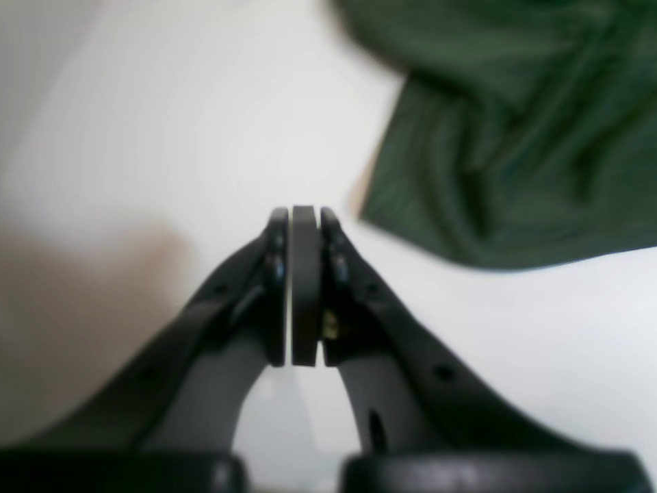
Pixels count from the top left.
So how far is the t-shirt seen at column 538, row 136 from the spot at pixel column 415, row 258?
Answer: 8.9 centimetres
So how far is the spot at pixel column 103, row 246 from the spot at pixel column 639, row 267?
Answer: 30.1 centimetres
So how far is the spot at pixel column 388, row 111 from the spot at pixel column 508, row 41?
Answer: 6.8 centimetres
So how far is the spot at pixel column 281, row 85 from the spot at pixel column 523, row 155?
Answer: 14.0 centimetres
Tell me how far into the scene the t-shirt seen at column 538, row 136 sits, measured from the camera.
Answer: 20.0 centimetres
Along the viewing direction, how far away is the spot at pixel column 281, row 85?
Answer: 22.3 centimetres
